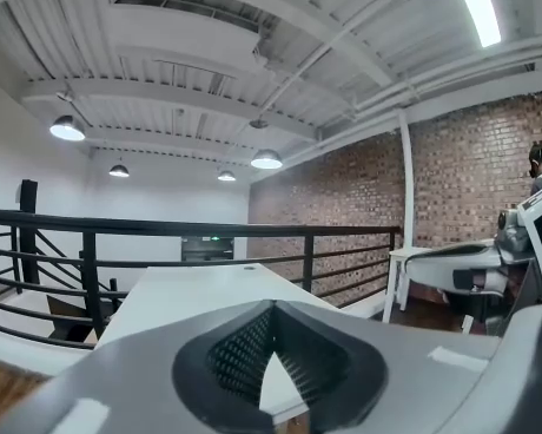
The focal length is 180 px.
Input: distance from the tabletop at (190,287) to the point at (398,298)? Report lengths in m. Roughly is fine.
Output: 2.5 meters.
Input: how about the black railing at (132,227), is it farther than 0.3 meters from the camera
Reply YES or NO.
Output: YES.
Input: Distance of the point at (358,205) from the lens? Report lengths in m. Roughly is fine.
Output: 2.8 meters.
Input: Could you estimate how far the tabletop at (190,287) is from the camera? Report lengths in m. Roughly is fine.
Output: 0.6 meters.
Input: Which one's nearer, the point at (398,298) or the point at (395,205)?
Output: The point at (398,298).
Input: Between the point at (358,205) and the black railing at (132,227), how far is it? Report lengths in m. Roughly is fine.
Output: 2.9 meters.
